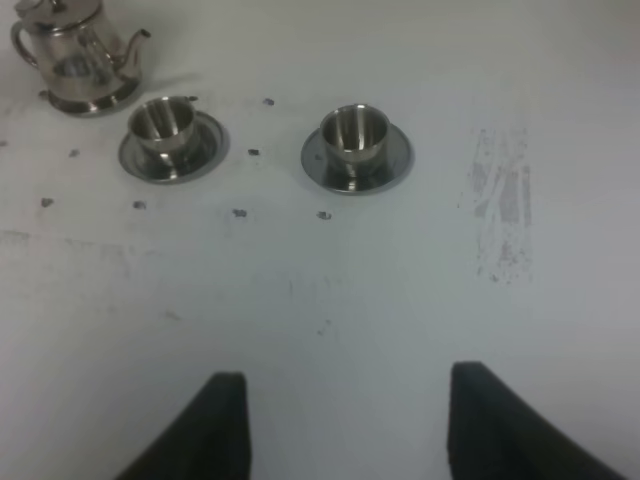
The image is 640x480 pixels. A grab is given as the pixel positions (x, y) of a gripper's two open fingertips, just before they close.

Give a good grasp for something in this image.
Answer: [[307, 147], [407, 153]]

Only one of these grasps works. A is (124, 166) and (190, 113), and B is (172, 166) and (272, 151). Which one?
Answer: A

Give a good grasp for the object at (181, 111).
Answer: [[118, 154], [217, 136]]

